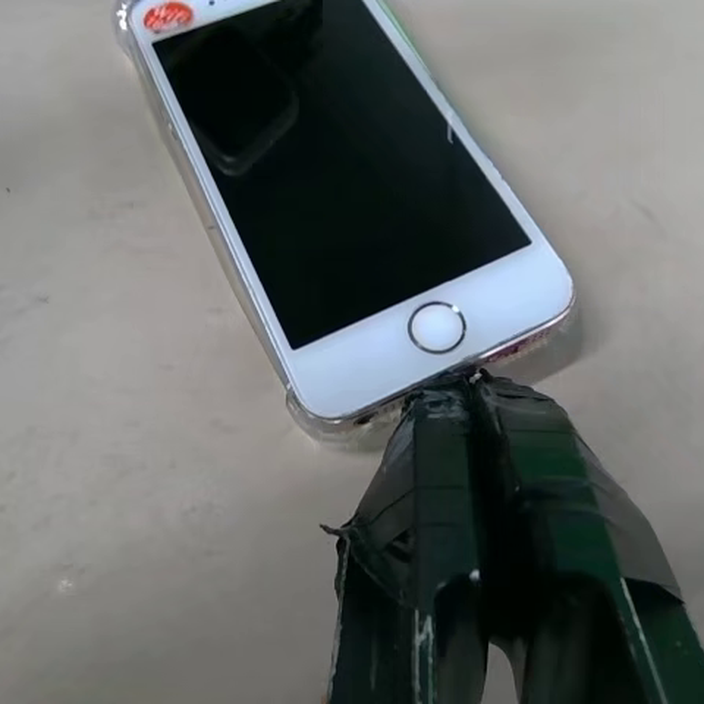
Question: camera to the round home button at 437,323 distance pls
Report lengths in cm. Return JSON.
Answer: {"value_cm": 10.8}

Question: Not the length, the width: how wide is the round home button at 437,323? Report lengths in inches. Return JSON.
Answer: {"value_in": 0.4}

